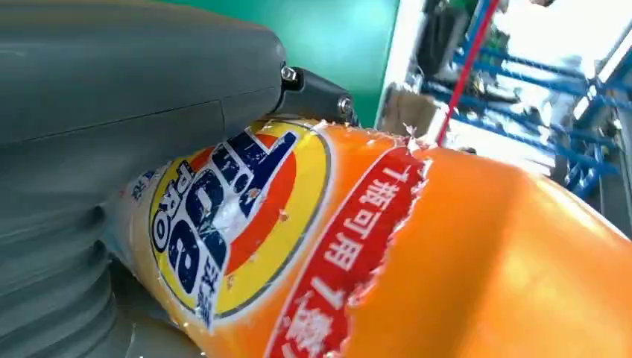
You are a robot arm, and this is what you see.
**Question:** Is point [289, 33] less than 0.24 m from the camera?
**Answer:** nope

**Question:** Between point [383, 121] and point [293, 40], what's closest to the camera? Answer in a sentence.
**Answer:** Looking at point [383, 121] and point [293, 40], what sits nearer the lens is point [293, 40].

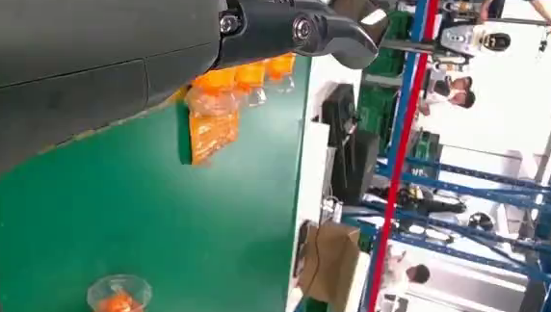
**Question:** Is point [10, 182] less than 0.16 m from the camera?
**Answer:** nope

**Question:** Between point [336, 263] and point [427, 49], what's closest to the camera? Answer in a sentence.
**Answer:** Looking at point [336, 263] and point [427, 49], what sits nearer the lens is point [336, 263].

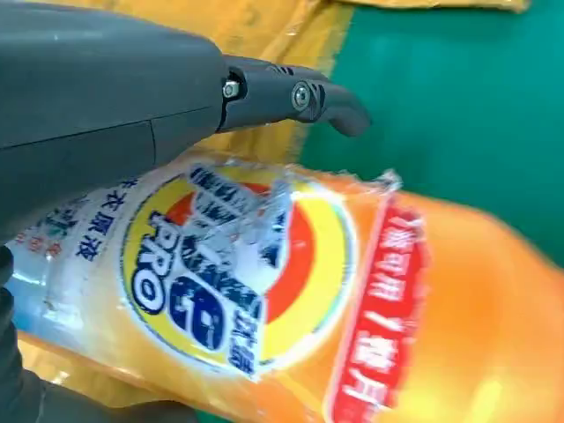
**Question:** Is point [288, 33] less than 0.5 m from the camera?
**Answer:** yep

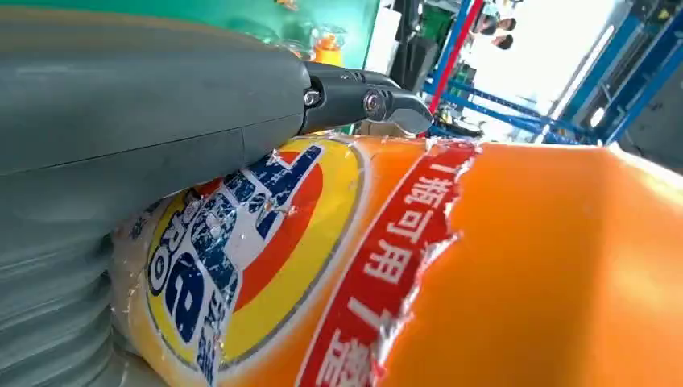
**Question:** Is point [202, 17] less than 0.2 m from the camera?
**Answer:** nope

